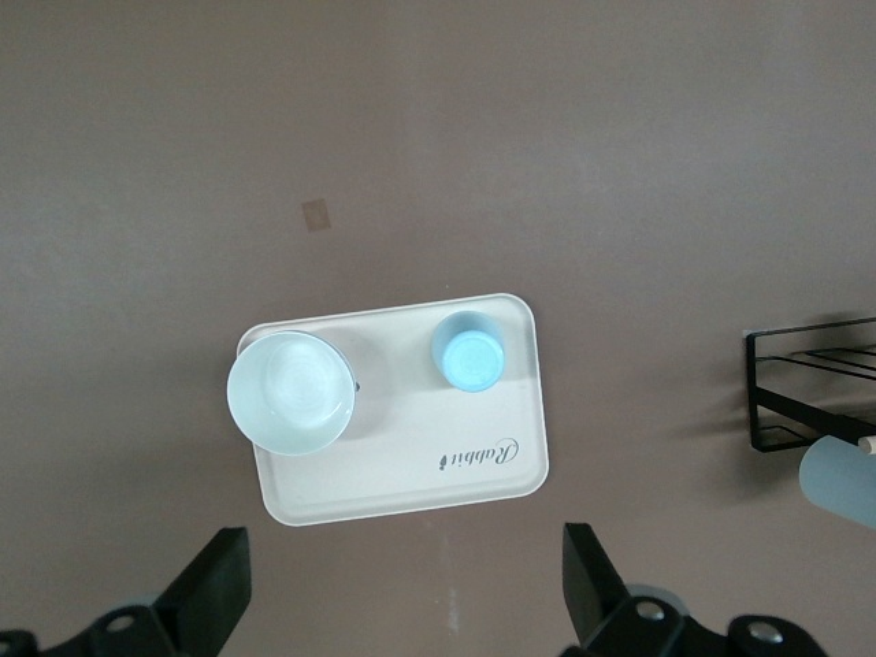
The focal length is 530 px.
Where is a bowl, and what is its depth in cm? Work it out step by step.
Location: (290, 396)
Edges: (227, 393), (355, 393)
Apparent span = 355 - 227 = 128 px
True span ≈ 11.8 cm
Distance = focal length · true span / apparent span = 530 · 11.8 / 128 = 48.9 cm
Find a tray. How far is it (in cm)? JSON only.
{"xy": [409, 472], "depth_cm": 57.4}
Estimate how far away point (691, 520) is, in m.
0.592
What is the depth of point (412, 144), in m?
0.528
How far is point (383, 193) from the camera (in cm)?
53.3
